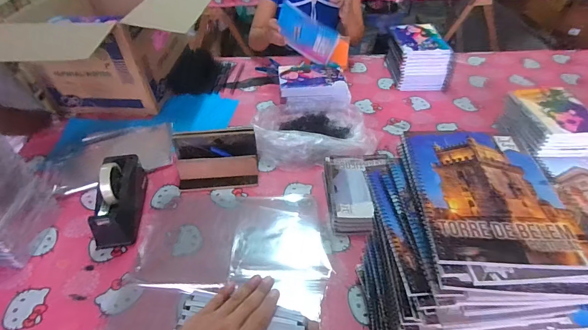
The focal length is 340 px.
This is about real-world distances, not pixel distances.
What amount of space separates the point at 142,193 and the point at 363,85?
2.646 feet

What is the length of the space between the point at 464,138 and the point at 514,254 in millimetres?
171

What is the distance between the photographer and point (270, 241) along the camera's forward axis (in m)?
0.769

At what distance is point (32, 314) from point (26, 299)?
0.041 m

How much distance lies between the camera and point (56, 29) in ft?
3.372

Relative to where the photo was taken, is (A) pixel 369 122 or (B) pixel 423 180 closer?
(B) pixel 423 180

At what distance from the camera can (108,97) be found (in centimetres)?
106.3

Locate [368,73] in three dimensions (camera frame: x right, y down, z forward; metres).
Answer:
(0.277, -0.340, 1.285)

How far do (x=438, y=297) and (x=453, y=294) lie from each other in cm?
1.4

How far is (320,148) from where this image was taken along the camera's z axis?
89.1cm

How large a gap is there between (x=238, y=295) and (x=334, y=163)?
0.478m

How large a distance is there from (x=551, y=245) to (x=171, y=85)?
1109 mm

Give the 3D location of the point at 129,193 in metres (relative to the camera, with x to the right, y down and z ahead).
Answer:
(-0.371, 0.064, 0.775)

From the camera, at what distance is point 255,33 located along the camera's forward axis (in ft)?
4.542

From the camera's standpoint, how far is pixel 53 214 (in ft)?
2.575

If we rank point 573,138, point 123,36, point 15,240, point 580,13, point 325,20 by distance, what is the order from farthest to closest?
point 580,13
point 325,20
point 123,36
point 573,138
point 15,240

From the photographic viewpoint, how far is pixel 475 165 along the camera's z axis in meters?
0.411

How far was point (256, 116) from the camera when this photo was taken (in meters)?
0.968

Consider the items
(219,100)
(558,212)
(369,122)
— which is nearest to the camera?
(558,212)

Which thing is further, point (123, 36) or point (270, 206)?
point (123, 36)

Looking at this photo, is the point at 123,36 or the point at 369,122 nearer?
the point at 123,36

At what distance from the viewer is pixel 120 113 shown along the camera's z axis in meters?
1.146

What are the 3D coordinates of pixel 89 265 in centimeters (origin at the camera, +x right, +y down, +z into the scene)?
(-41.9, 20.7, 70.9)
